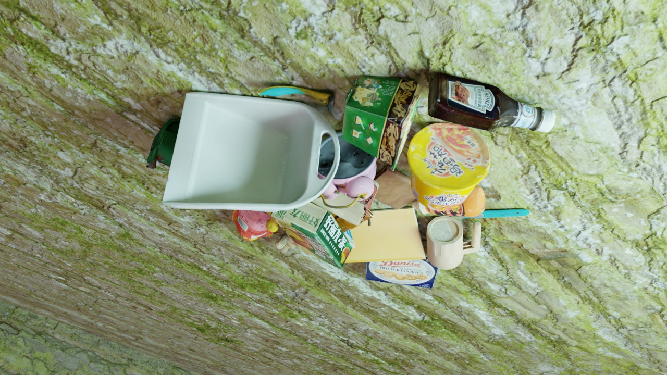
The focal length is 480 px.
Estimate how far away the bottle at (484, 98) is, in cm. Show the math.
Edge pixels: (428, 93), (555, 122)
Real span across the line of sight ≈ 20.2 cm
Span in pixels = √((555 - 428)² + (122 - 93)²) = 130 px
Distance = focal length · real span / span in pixels = 480 · 20.2 / 130 = 74.6 cm
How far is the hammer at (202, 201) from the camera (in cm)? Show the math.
Edge pixels: (163, 196), (283, 201)
Real span across the line of sight ≈ 26.0 cm
Span in pixels = √((283 - 163)² + (201 - 196)²) = 120 px
Distance = focal length · real span / span in pixels = 480 · 26.0 / 120 = 104.0 cm
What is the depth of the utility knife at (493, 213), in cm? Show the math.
Edge pixels: (458, 217), (528, 214)
Real span across the line of sight ≈ 15.0 cm
Span in pixels = √((528 - 458)² + (217 - 214)²) = 70 px
Distance = focal length · real span / span in pixels = 480 · 15.0 / 70 = 102.9 cm
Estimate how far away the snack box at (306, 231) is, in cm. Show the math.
Edge pixels: (271, 212), (345, 259)
Real span across the line of sight ≈ 19.3 cm
Span in pixels = √((345 - 271)² + (259 - 212)²) = 88 px
Distance = focal length · real span / span in pixels = 480 · 19.3 / 88 = 105.3 cm
